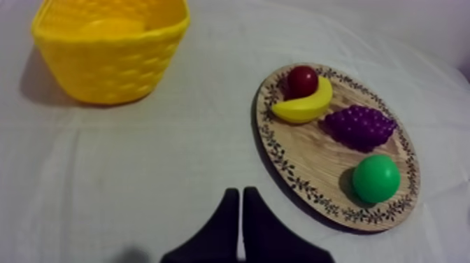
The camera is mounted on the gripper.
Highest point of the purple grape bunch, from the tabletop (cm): 5.2
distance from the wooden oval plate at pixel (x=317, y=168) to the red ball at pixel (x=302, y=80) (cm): 13.3
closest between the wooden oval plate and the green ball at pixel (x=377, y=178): green ball
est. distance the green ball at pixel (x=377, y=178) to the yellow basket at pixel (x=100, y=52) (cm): 35.5
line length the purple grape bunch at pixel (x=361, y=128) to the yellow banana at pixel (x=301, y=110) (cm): 9.9
